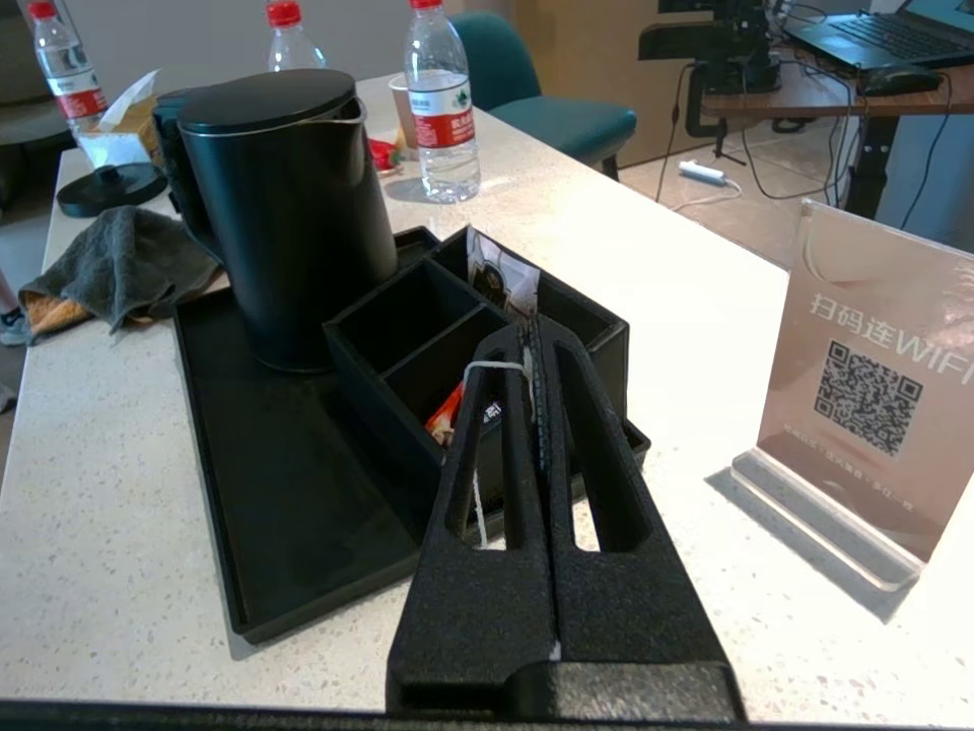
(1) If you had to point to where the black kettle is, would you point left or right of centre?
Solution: Left.
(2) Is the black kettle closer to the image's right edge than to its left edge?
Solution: No.
